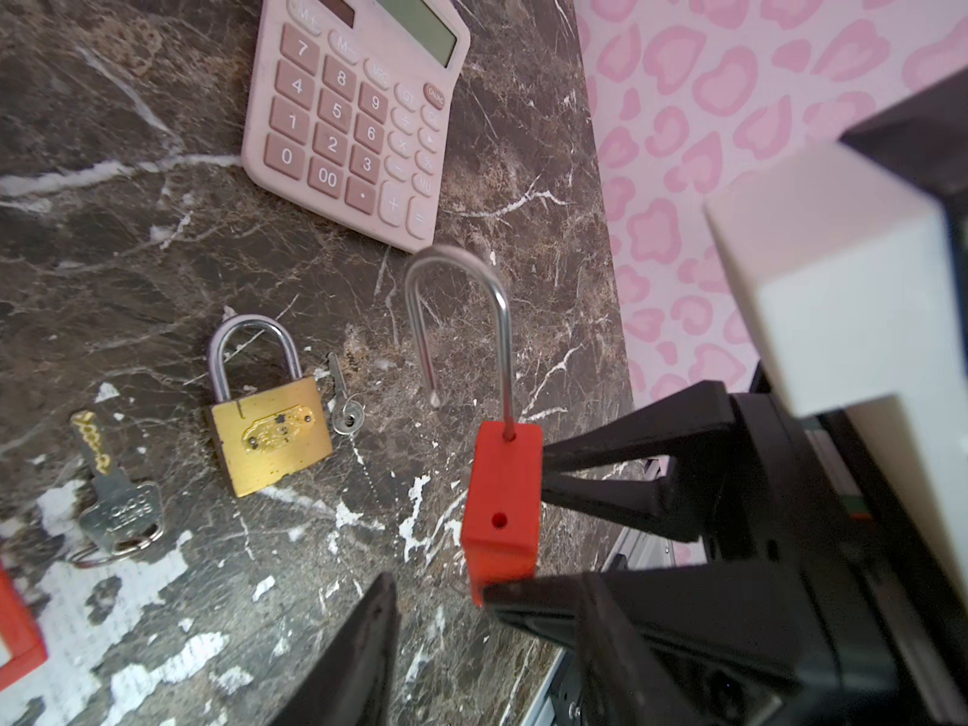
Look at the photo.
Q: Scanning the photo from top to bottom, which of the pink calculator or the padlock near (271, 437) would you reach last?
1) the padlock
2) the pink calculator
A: 1)
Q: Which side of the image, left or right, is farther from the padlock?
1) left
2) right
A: 2)
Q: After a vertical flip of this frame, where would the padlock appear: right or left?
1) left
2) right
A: 1)
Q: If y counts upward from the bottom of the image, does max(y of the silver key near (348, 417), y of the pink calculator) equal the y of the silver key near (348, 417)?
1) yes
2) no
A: 2)
